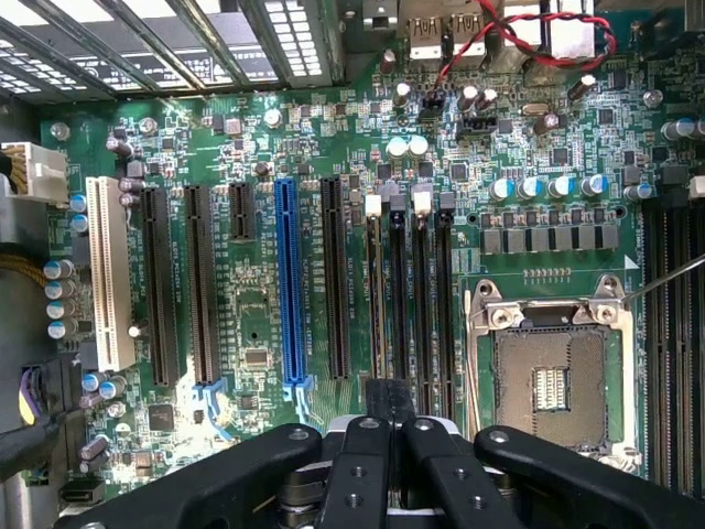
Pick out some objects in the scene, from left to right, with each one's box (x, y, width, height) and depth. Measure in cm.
- green motherboard: [42, 52, 663, 444], 19.6 cm
- silver capacitor: [79, 435, 30, 25], 19.6 cm
- silver capacitor: [79, 451, 30, 23], 19.4 cm
- white PCI slot: [86, 176, 49, 195], 18.6 cm
- silver capacitor: [106, 137, 28, 21], 18.9 cm
- black PCIe slot: [141, 188, 39, 199], 19.0 cm
- black PCIe slot: [184, 185, 36, 201], 19.0 cm
- black RAM slot: [229, 182, 28, 60], 18.9 cm
- blue PCIe slot: [274, 179, 32, 207], 18.9 cm
- black PCIe slot: [321, 177, 29, 202], 19.2 cm
- black PCIe slot: [367, 217, 20, 161], 19.4 cm
- black PCIe slot: [389, 210, 20, 169], 19.3 cm
- silver capacitor: [392, 82, 20, 25], 18.4 cm
- black PCIe slot: [412, 216, 21, 198], 19.1 cm
- black PCIe slot: [435, 210, 20, 210], 18.6 cm
- silver capacitor: [457, 85, 22, 26], 18.1 cm
- silver capacitor: [475, 88, 23, 23], 18.2 cm
- silver capacitor: [533, 112, 27, 24], 18.1 cm
- black RAM slot: [644, 201, 61, 296], 19.4 cm
- silver capacitor: [661, 118, 34, 23], 18.4 cm

